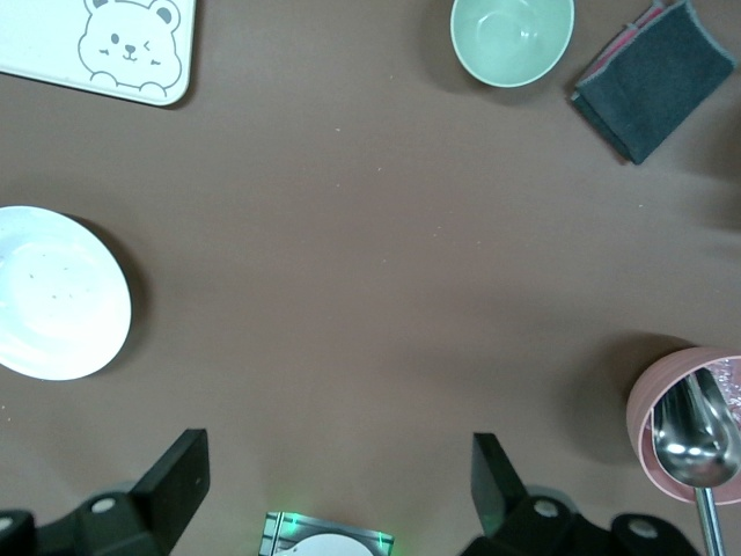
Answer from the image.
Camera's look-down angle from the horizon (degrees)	74
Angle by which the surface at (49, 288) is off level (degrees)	0
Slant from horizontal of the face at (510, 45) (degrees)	10
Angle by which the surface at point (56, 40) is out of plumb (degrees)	89
